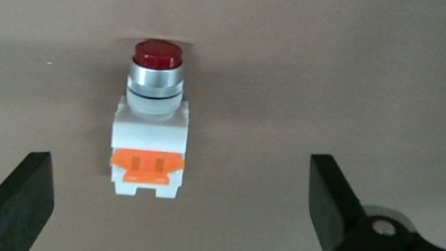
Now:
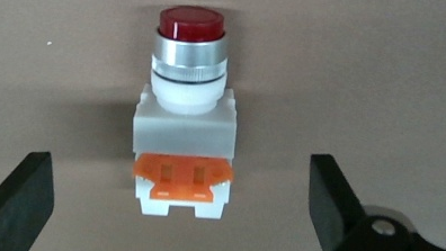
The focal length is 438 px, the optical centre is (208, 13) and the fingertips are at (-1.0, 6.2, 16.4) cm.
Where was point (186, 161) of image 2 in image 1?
[150, 154]
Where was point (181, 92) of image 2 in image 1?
[148, 105]
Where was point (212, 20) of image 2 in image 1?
[173, 53]
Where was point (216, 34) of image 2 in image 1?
[176, 63]
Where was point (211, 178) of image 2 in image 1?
[168, 167]
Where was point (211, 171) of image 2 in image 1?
[168, 162]
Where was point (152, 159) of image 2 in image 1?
[125, 152]
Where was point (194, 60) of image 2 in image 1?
[158, 82]
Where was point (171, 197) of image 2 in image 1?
[138, 181]
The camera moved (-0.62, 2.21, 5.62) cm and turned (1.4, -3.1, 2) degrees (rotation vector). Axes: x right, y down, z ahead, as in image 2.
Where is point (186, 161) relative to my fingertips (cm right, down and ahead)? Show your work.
Match in image 1: (150, 154)
Lens distortion: small
Without the rotation = (150, 154) rotated by (-1.4, 3.1, -2) degrees = (179, 167)
Parallax in x = 179 - 186 = -7 px, too small to triangulate
Depth ≈ 15.9 cm
Right of the camera = (x - centre x) * depth / focal length = (186 - 208) * 15.9 / 438 = -0.8 cm
Down from the camera = (y - centre y) * depth / focal length = (161 - 13) * 15.9 / 438 = 5.4 cm
Offset = (right, down, depth) - fingertips = (-0.8, 5.4, 15.9) - (-1.0, 6.2, 16.4) = (0.2, -0.8, -0.5) cm
Would the fingertips close on that exact spot? yes
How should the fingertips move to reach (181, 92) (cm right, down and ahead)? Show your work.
Match in image 1: (148, 105)
Lens distortion: small
Without the rotation = (148, 105) rotated by (-1.4, 3.1, -2) degrees = (175, 117)
Parallax in y = 117 - 92 = 25 px
Pixels from centre = 117 - 13 = 104 px
Depth = (focal length * move down - pixels from centre * move ahead) / parallax = (438 * 2.21 - 104 * 5.62) / 25 = (967.98 - 584.48) / 25 = 383.5 / 25 = 15.3 cm
Right of the camera = (x - centre x) * depth / focal length = (181 - 208) * 15.3 / 438 = -0.9 cm
Down from the camera = (y - centre y) * depth / focal length = (92 - 13) * 15.3 / 438 = 2.8 cm
Offset = (right, down, depth) - fingertips = (-0.9, 2.8, 15.3) - (-1.0, 6.2, 16.4) = (0.1, -3.4, -1.1) cm
Would the fingertips close on that exact spot? no
